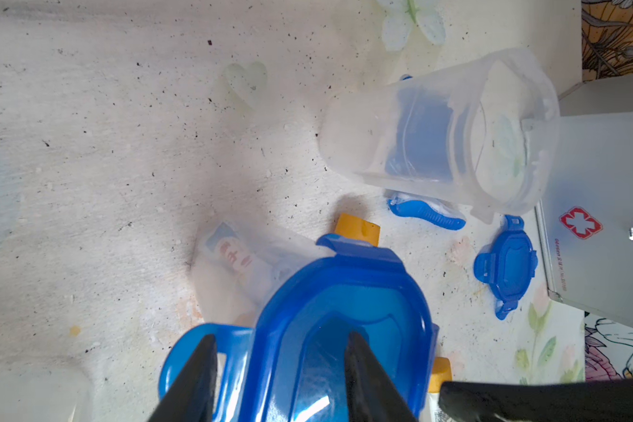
- lateral delta fingertips to the blue lid located at [505, 267]
Roughly is fine.
- Right by 27cm.
- Camera-to-blue lid located at [505, 267] range? Roughly is fine.
- 39cm.
